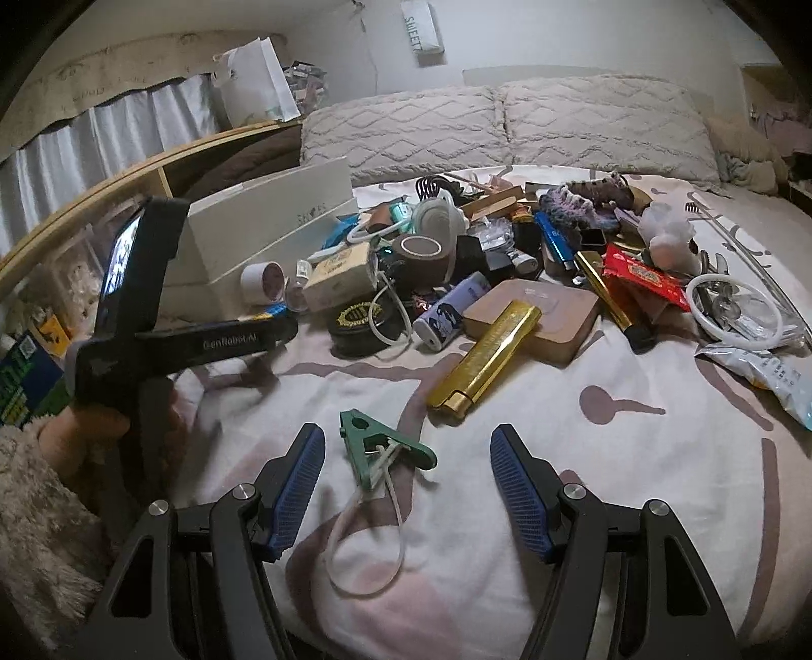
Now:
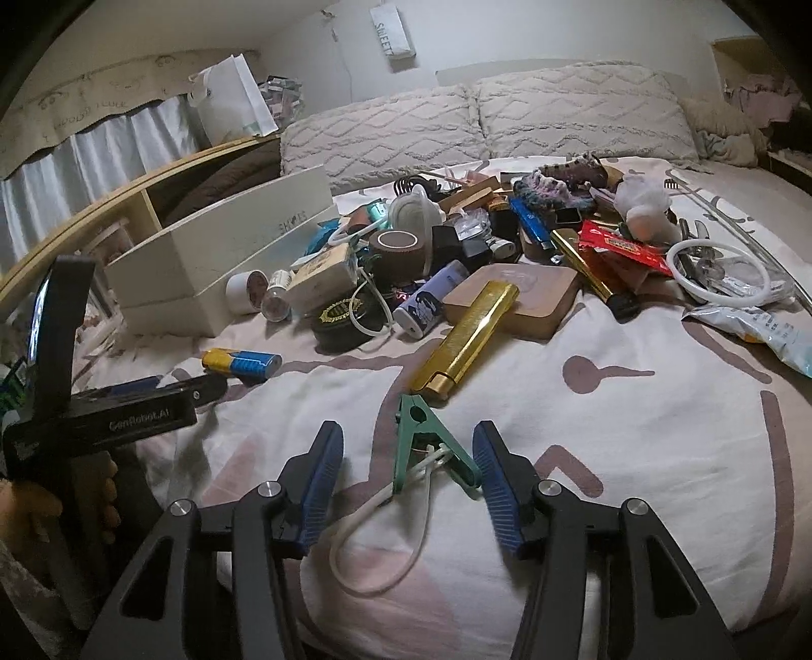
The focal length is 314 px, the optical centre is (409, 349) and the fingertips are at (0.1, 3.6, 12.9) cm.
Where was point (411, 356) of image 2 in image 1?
[430, 370]
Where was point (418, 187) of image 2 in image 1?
[443, 192]
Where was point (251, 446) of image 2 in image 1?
[264, 449]
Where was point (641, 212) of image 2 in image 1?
[665, 241]
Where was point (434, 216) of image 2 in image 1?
[458, 224]
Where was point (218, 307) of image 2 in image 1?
[232, 296]
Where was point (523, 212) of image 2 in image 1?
[547, 228]
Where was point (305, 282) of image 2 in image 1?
[324, 281]
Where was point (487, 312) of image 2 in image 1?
[509, 334]
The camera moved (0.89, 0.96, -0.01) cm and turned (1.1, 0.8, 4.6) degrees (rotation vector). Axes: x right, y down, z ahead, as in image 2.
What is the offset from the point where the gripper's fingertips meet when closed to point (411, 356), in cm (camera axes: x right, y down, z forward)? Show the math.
Same point in image 1: (430, 370)
Lens distortion: small
Corrected for the turn = (430, 370) rotated by (-1.1, -0.8, -4.6) degrees = (427, 374)
Parallax in y = 374 − 356 = 18 px
Pixels from centre = 374 − 349 = 25 px
Depth = (focal length × move down − pixels from centre × move ahead) / parallax = (314 × 0.96 − 25 × (-0.01)) / 18 = (301.44 − (-0.25)) / 18 = 301.69 / 18 = 16.8 cm
Right of the camera = (x − centre x) × depth / focal length = (411 − 409) × 16.8 / 314 = 0.1 cm
Down from the camera = (y − centre y) × depth / focal length = (356 − 349) × 16.8 / 314 = 0.4 cm
From the fingertips = (right, down, depth) − fingertips = (0.1, 0.4, 16.8) − (0.1, 3.6, 12.9) = (0.0, -3.2, 3.9) cm
If I closed now, would that point be between the fingertips? no
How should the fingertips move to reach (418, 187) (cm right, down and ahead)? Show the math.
Same point in image 1: (443, 192)
Lens distortion: too large to triangulate
Estimated depth ≈ 24.3 cm
Right of the camera ≈ 0.8 cm
Down from the camera ≈ -13.8 cm
From the fingertips = (right, down, depth) − fingertips = (0.8, -13.8, 24.3) − (0.1, 3.6, 12.9) = (0.7, -17.4, 11.4) cm
If I closed now, would that point be between the fingertips? no
